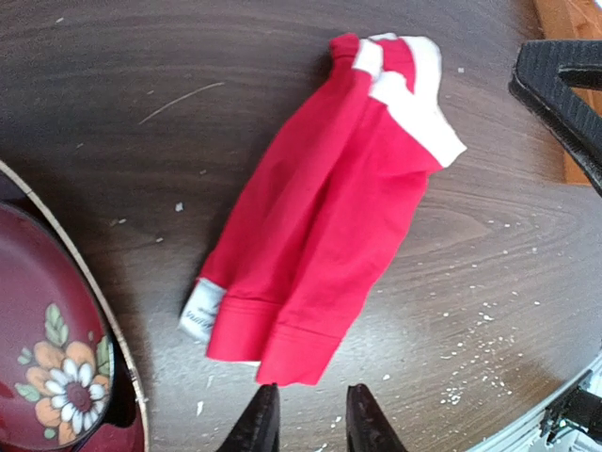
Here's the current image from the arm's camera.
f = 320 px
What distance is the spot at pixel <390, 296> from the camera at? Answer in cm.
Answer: Its depth is about 22.3 cm.
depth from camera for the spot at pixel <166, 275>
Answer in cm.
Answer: Around 16.9 cm.
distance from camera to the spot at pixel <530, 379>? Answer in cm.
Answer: 32.5 cm.
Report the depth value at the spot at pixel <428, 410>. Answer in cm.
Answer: It's roughly 25.3 cm from the lens.
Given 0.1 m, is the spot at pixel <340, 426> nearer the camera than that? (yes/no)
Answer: no
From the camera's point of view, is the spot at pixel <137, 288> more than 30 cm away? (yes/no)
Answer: no
